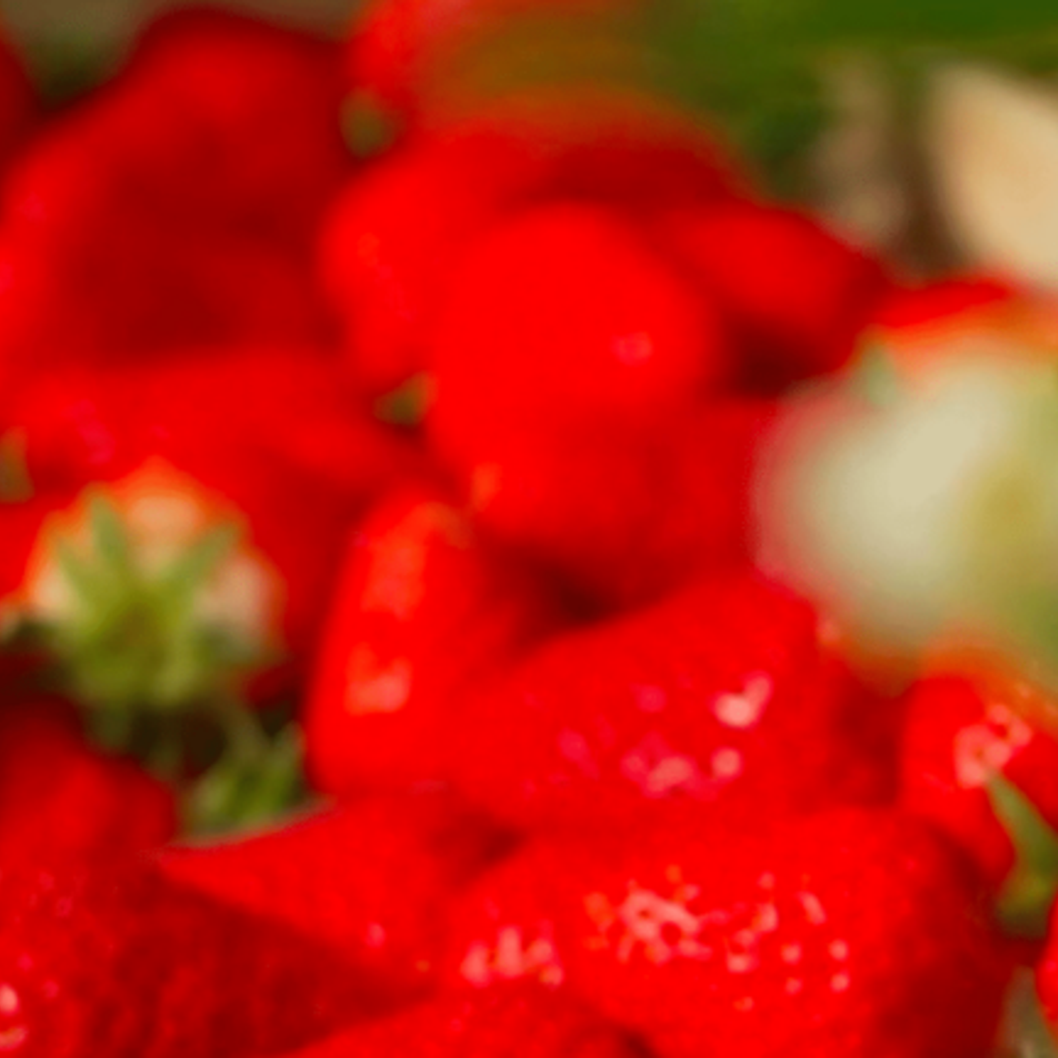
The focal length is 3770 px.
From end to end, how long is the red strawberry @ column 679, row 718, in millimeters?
40mm.
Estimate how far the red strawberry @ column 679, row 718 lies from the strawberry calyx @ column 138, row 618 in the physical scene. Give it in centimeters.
Just about 8.3cm.
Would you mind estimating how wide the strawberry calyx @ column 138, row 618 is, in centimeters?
Maybe 2.4cm.
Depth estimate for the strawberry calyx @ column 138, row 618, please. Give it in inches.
Maybe 15.8in.
